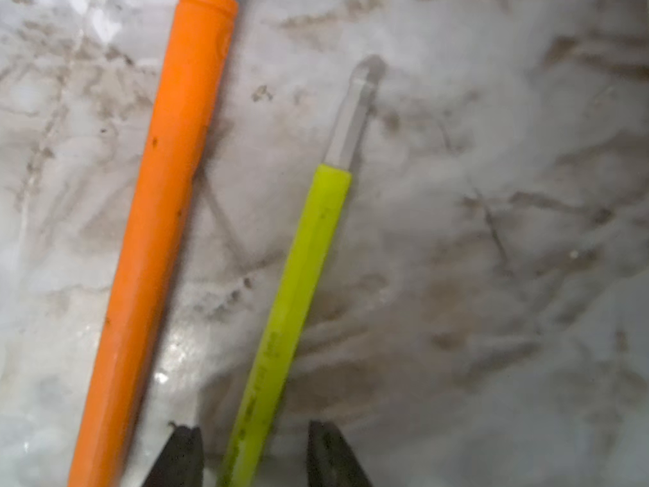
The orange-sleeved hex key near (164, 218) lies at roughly 8.2 cm from the camera.
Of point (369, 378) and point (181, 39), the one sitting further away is point (369, 378).
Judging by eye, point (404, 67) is 8.6 cm from the camera.
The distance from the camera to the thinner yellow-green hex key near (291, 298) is 9.1 cm.
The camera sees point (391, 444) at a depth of 10.2 cm.
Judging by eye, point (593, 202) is 9.2 cm from the camera.
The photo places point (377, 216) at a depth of 9.2 cm.
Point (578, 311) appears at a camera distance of 9.6 cm.
